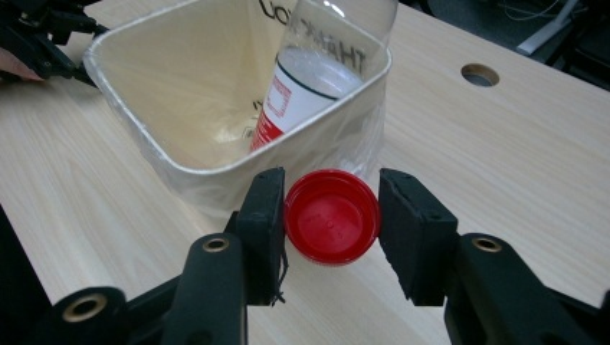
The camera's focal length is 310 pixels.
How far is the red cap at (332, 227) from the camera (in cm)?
9.3
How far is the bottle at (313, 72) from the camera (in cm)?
19.7
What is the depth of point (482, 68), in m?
0.429
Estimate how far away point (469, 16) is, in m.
1.635
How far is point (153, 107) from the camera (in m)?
0.249
